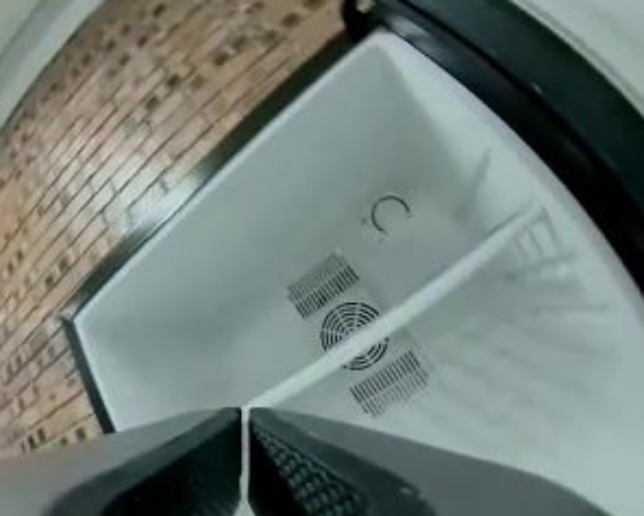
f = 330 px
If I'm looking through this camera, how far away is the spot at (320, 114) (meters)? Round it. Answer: The camera is 0.23 meters from the spot at (320, 114).
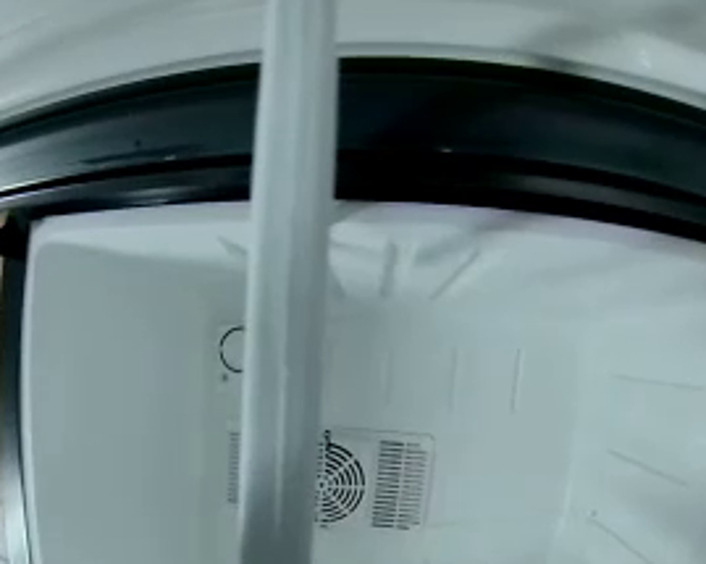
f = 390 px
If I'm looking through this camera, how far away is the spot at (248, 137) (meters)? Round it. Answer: The camera is 0.12 meters from the spot at (248, 137).
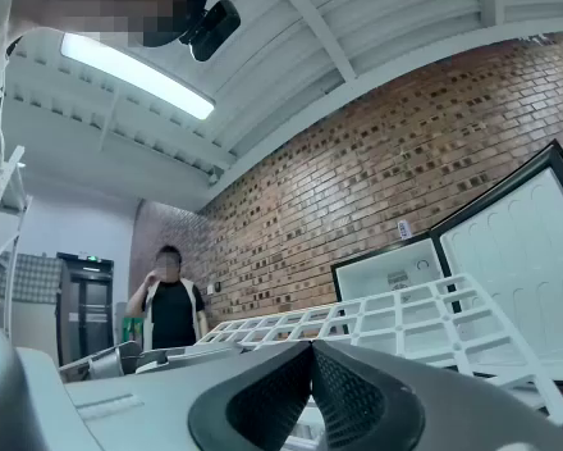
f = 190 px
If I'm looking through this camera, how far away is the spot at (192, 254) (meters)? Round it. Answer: The camera is 2.39 meters from the spot at (192, 254).
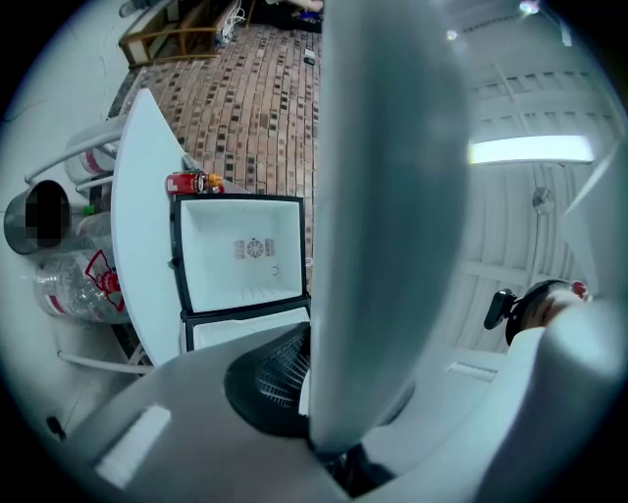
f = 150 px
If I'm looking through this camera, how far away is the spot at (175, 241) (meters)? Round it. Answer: The camera is 0.37 meters from the spot at (175, 241).
